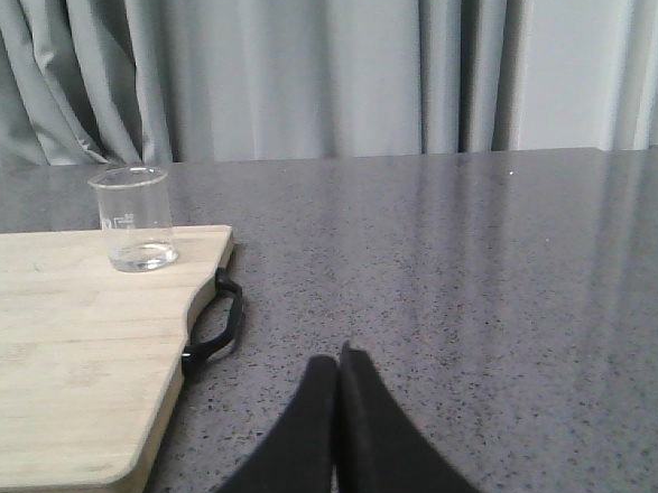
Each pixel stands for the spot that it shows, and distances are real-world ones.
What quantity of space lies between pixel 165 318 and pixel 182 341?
2.9 centimetres

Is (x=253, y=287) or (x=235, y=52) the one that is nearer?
(x=253, y=287)

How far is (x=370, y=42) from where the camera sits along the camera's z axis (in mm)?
718

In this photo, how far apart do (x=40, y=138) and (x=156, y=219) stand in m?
0.493

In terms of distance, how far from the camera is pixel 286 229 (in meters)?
0.498

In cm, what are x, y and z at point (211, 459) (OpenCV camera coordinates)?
(-4.9, 9.0, 23.4)

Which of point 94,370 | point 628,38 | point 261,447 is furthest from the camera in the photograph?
point 628,38

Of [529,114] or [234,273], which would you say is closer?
[234,273]

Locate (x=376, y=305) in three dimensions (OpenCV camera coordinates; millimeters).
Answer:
(30, 38, 354)

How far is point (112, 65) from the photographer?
712mm

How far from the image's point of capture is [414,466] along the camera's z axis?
7.4 cm

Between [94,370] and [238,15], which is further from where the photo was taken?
[238,15]

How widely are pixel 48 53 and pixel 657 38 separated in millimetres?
759

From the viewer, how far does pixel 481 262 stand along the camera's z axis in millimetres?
409

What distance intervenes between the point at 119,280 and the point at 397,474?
0.327 meters

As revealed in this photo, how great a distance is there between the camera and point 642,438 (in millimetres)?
234

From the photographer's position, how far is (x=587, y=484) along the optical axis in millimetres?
212

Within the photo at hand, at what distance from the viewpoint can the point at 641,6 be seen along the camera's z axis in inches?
26.75

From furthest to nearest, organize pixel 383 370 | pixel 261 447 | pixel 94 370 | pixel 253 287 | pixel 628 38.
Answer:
pixel 628 38 → pixel 253 287 → pixel 383 370 → pixel 94 370 → pixel 261 447

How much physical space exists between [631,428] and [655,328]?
9.9 cm

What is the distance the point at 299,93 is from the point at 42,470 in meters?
0.606

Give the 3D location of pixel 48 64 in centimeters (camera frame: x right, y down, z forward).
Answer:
(-34.6, -22.5, 69.2)

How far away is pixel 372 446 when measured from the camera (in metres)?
0.079
